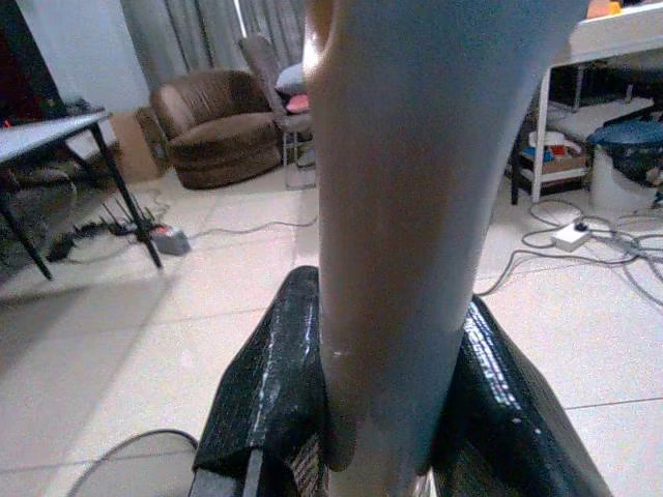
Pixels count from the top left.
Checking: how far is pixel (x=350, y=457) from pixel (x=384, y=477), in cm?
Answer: 0.8
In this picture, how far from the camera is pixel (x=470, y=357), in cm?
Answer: 6.8
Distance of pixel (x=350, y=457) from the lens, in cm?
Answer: 6.6
